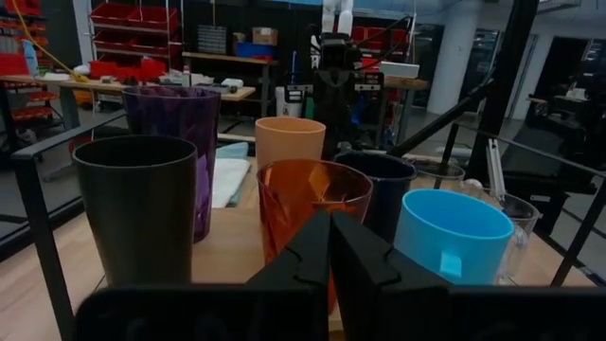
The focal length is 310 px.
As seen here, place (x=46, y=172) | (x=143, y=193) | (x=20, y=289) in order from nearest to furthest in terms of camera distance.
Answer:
1. (x=143, y=193)
2. (x=20, y=289)
3. (x=46, y=172)

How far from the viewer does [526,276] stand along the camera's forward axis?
1.350 feet

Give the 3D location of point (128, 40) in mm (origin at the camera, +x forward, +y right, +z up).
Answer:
(5078, -2956, 2227)

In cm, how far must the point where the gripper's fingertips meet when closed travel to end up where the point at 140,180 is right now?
13.4

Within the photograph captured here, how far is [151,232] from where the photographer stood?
0.661ft

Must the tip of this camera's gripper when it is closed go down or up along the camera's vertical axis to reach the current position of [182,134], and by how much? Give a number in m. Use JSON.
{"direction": "up", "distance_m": 0.055}

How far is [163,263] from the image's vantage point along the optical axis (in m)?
0.214

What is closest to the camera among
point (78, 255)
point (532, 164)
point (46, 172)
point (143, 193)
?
point (143, 193)

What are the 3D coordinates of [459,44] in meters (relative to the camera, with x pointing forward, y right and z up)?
(5.093, 2.593, 2.151)

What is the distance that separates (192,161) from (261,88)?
525.0 centimetres

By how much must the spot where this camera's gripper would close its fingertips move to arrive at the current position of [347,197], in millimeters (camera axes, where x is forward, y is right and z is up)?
(151, 26, -1)

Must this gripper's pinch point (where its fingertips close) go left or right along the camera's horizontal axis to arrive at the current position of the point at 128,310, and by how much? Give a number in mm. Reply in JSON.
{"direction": "left", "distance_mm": 30}

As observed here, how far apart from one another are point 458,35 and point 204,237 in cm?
592.2

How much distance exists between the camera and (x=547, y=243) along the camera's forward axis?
0.494 m

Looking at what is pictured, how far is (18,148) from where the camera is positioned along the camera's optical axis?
268.1cm

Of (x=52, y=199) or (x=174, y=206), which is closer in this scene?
(x=174, y=206)

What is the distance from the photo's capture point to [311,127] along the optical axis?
36.4cm

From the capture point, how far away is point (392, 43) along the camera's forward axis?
4.769m

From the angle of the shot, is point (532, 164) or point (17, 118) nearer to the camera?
point (532, 164)

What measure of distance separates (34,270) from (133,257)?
9.39 inches

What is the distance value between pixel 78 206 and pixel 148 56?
5.486 meters

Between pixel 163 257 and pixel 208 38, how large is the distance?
549.3 centimetres

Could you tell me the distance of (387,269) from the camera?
6.4 cm

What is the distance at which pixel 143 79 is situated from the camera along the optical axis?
2.639m

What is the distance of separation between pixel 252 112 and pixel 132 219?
534.2 centimetres

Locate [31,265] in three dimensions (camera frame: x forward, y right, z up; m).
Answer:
(0.348, -0.313, -0.106)

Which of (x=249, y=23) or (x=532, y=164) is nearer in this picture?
(x=532, y=164)
